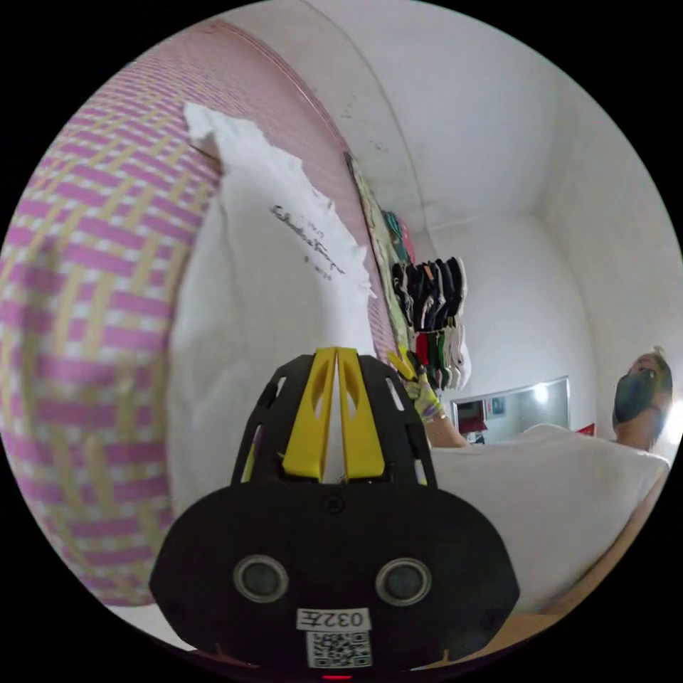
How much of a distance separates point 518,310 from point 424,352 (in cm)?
210.5

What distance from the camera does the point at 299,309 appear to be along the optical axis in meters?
0.39

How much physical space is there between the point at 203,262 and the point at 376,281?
3.527 feet

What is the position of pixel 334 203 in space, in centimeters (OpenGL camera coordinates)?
(-4.6, 65.6, -77.1)

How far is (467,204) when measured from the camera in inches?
84.17

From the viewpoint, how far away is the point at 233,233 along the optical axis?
0.845 feet

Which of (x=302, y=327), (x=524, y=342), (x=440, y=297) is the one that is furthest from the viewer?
(x=524, y=342)

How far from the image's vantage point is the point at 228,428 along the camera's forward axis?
0.20m

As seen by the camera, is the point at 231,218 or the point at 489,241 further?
the point at 489,241

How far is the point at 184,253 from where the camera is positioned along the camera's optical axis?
184mm

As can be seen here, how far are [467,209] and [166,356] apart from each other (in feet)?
11.73

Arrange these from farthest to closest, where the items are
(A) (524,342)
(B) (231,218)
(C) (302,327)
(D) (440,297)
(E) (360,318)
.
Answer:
1. (A) (524,342)
2. (D) (440,297)
3. (E) (360,318)
4. (C) (302,327)
5. (B) (231,218)

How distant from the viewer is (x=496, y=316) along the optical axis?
230.2 centimetres

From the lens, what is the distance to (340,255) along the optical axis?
0.67 m

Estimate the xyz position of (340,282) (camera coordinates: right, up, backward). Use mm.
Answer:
(-14, 205, -614)

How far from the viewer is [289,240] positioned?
15.66 inches

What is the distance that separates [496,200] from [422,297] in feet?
7.98

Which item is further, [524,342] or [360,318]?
[524,342]

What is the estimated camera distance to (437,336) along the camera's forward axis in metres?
1.36

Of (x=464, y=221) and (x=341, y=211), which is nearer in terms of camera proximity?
(x=341, y=211)

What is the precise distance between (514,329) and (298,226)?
3.01 m

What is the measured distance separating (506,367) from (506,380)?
0.19 meters

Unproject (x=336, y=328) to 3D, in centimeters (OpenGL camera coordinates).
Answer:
(-2.1, 5.1, -52.6)
